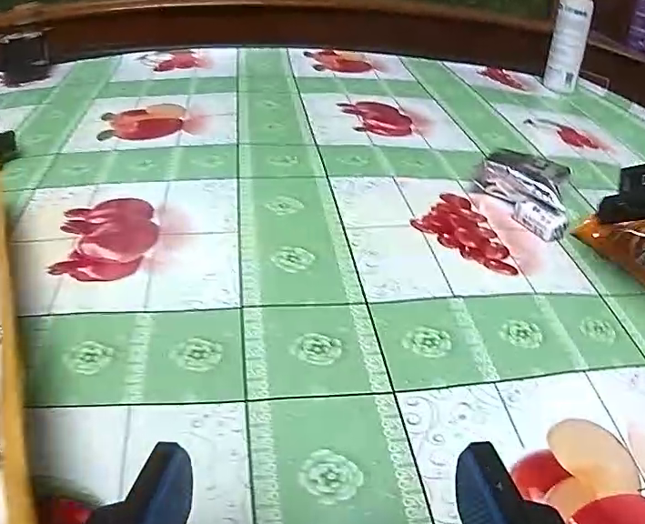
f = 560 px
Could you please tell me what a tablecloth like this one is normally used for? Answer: It is normally used to cover a table, protecting it from spills and scratches and making it look nice.
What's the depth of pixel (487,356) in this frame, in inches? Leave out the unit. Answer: 9.9
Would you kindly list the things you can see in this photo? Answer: I can see a white bottle, a shiny silver and dark packet, a small white item beside it, an orange packet with something black on it, a dark object at the far left, a yellowish edge along the left side, and two dark gripper fingers.
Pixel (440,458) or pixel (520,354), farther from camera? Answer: pixel (520,354)
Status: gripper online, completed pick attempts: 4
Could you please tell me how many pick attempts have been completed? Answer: The status message says that 4 pick attempts have been completed.
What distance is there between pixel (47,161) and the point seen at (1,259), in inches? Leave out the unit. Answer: 8.3
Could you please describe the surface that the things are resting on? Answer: They are resting on a table covered with a green and white checked cloth printed with red fruit and flower designs.
